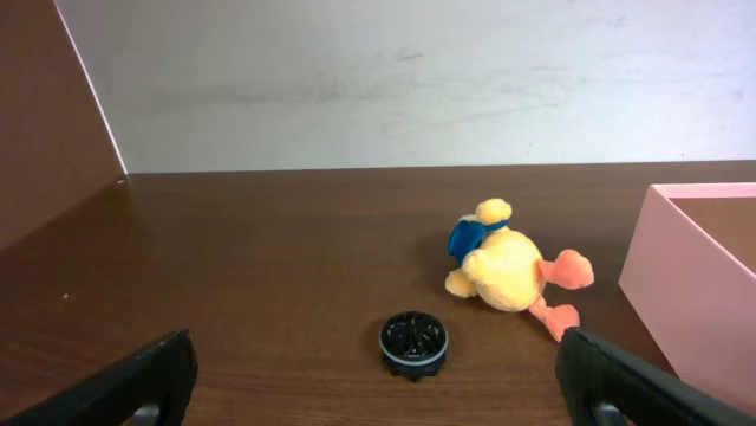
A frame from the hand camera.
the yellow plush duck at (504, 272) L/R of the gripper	Right
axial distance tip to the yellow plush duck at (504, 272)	18cm
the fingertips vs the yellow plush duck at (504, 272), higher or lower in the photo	Lower
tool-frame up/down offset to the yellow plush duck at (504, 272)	Down: 10cm
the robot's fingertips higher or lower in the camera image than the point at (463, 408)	Higher
